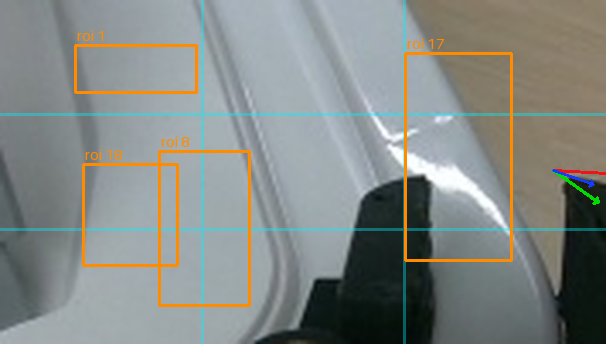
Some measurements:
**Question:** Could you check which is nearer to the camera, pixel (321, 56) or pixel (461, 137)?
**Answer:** Pixel (461, 137)

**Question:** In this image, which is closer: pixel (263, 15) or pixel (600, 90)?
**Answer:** Pixel (263, 15)

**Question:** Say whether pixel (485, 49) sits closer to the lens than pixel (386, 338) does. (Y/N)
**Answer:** N

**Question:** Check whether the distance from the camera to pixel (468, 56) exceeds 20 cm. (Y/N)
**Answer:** Y

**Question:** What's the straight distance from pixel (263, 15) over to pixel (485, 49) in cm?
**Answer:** 15.7 cm

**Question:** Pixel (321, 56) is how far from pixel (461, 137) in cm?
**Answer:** 3.8 cm

